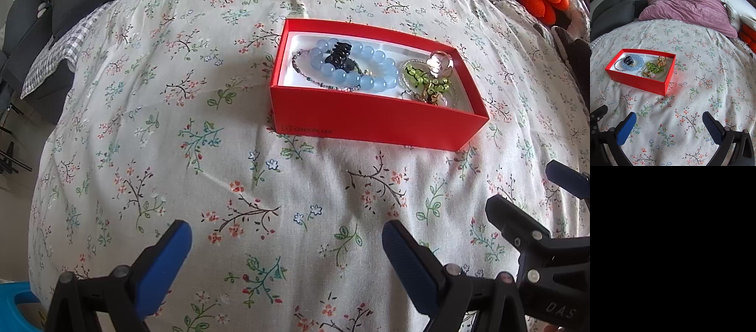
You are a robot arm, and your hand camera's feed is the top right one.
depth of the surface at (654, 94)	19cm
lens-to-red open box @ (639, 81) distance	16cm
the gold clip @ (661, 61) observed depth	18cm
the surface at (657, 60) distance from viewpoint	20cm
